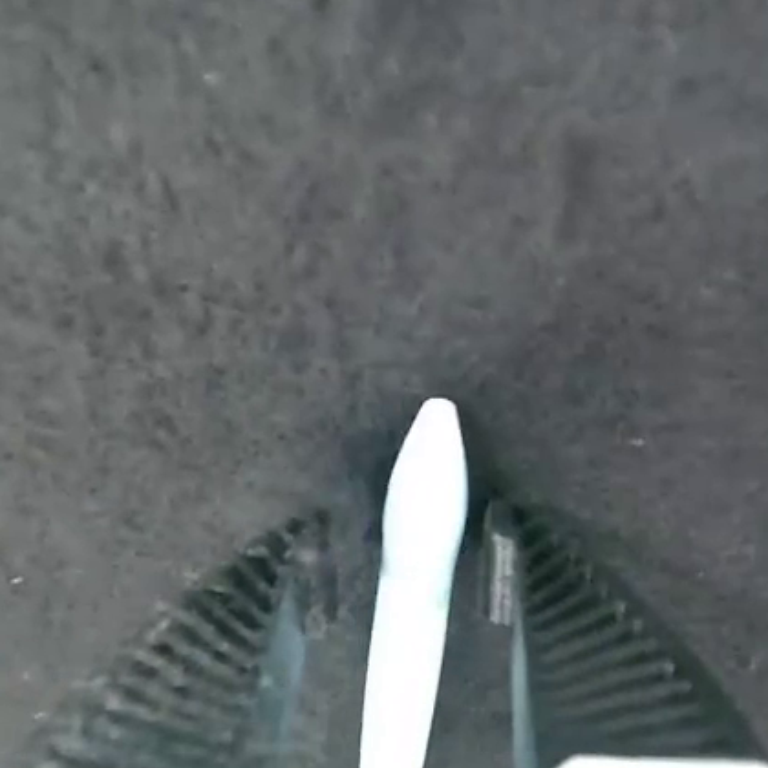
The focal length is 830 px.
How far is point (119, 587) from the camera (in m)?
0.139
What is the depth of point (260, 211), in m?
0.105
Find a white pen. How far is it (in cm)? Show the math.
Position in the image: (426, 503)
Edges: (372, 631), (443, 638)
Span in the image = sqrt((443 - 372)^2 + (638 - 631)^2) = 71 px
True span ≈ 1.1 cm
Distance = focal length * true span / span in the image = 830 * 1.1 / 71 = 12.9 cm
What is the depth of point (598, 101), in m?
0.095
